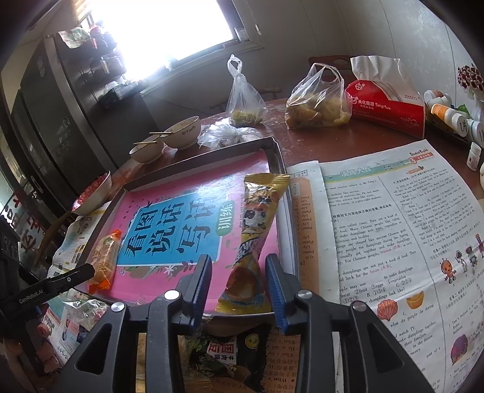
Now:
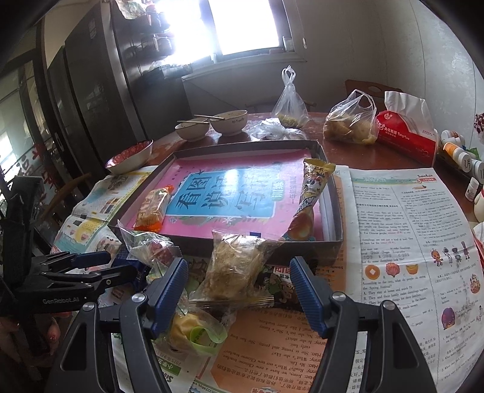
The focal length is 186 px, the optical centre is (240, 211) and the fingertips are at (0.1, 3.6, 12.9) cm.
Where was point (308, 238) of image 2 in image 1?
[253, 300]
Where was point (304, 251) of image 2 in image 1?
[243, 327]
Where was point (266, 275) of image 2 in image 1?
[200, 354]
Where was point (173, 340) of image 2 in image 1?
out of view
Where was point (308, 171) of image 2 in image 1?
[248, 196]
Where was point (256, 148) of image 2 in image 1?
[202, 163]
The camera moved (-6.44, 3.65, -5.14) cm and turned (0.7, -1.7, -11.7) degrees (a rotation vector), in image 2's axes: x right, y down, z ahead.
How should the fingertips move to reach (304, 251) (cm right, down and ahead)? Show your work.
Same point in image 1: (243, 327)
Lens distortion: noticeable, but triangulation still works here
Without the rotation = (243, 327) rotated by (-0.7, 1.7, 11.7) degrees = (225, 329)
Parallax in x = 225 − 304 = -79 px
Pixels from centre = 225 − 240 = -15 px
Depth = (focal length × move right − pixels from centre × move ahead) / parallax = (186 × (-6.44) − (-15) × (-5.14)) / (-79) = (-1197.84 − 77.1) / (-79) = -1274.94 / (-79) = 16.1 cm
Right of the camera ≈ 5.9 cm
Down from the camera ≈ 3.7 cm
Offset = (right, down, depth) − fingertips = (5.9, 3.7, 16.1) − (0.1, 3.6, 12.9) = (5.8, 0.1, 3.2) cm
Is that point where the fingertips would close? no
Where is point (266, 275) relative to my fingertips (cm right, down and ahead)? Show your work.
Same point in image 1: (200, 354)
Lens distortion: too large to triangulate
Estimated depth ≈ 14.6 cm
Right of the camera ≈ 2.2 cm
Down from the camera ≈ 5.3 cm
Offset = (right, down, depth) − fingertips = (2.2, 5.3, 14.6) − (0.1, 3.6, 12.9) = (2.1, 1.7, 1.7) cm
Is that point where the fingertips would close? no
